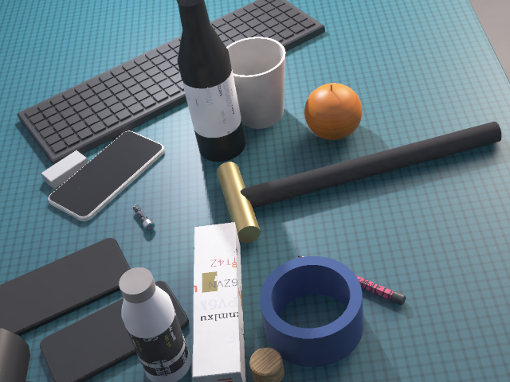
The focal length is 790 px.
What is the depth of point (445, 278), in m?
0.807
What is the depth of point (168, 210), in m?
0.929
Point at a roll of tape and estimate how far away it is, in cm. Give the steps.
Position in the image: (308, 282)
Edge pixels: (308, 256), (315, 366)
Size in the image = √((315 − 308)² + (366 − 256)²) = 110 px
Real size ≈ 10.8 cm
Depth = focal length × real size ÷ size in the image = 790 × 10.8 ÷ 110 = 77.6 cm
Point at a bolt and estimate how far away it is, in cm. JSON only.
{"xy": [143, 218], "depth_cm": 91.2}
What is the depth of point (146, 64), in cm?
111.9
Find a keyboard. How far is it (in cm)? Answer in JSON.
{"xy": [149, 83], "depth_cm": 108.6}
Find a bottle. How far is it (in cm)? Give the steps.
Position in the image: (153, 327)
Edge pixels: (129, 334), (176, 316)
Size in the image = √((176 − 129)² + (334 − 316)²) = 50 px
Real size ≈ 4.5 cm
Depth = focal length × real size ÷ size in the image = 790 × 4.5 ÷ 50 = 71.1 cm
